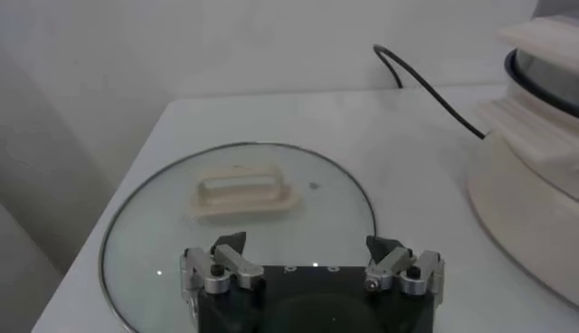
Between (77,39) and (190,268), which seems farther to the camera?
(77,39)

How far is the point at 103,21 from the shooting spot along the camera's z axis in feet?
1.521

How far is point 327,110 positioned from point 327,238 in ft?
0.881

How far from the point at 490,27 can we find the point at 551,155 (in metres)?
0.463

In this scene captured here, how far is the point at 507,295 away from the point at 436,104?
355 millimetres

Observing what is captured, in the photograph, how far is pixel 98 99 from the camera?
1.765 feet

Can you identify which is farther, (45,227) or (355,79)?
(45,227)

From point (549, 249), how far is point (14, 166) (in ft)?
2.817

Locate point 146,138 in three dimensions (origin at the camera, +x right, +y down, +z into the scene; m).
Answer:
(-0.290, -0.058, 0.593)

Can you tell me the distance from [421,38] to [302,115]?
0.262 m

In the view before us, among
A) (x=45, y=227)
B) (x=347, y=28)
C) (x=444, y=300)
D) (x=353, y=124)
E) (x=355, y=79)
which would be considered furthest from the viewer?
(x=45, y=227)

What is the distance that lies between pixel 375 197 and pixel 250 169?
0.152 m

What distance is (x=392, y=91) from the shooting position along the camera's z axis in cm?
55.8

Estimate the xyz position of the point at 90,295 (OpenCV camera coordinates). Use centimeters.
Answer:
(-17.2, 10.9, 25.2)

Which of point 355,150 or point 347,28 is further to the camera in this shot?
point 347,28

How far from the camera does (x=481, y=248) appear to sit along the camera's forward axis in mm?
279

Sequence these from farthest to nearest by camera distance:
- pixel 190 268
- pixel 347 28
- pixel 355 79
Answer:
pixel 355 79 > pixel 347 28 > pixel 190 268

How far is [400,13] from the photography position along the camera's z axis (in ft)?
1.633

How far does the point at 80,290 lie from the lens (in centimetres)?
25.7

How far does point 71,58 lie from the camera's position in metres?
0.492

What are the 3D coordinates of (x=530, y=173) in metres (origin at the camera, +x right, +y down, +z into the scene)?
(0.193, 0.004, 0.237)

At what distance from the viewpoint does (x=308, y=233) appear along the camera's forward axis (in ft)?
0.957

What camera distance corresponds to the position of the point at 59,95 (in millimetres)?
527
